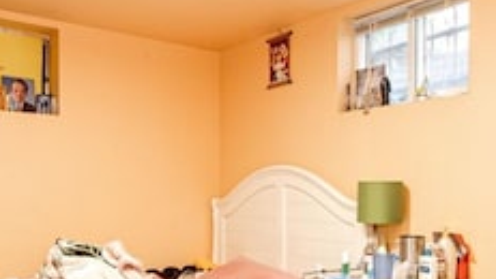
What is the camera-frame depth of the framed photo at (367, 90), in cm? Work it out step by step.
Opposite edges: (369, 65), (369, 109)
Actual size across the line of sight ≈ 25.1 cm
Size in the image = 109 - 65 = 44 px
Focal length ≈ 580 px
Distance = focal length * actual size / size in the image = 580 * 25.1 / 44 = 330.9 cm
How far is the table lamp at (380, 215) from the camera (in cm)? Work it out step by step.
Opposite edges: (375, 180), (375, 248)
Actual size across the line of sight ≈ 34.5 cm
Size in the image = 248 - 180 = 68 px
Distance = focal length * actual size / size in the image = 580 * 34.5 / 68 = 294.3 cm
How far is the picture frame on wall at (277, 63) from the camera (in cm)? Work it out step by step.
Opposite edges: (278, 33), (279, 86)
Actual size across the line of sight ≈ 35.3 cm
Size in the image = sqrt((279 - 278)^2 + (86 - 33)^2) = 53 px
Distance = focal length * actual size / size in the image = 580 * 35.3 / 53 = 386.3 cm
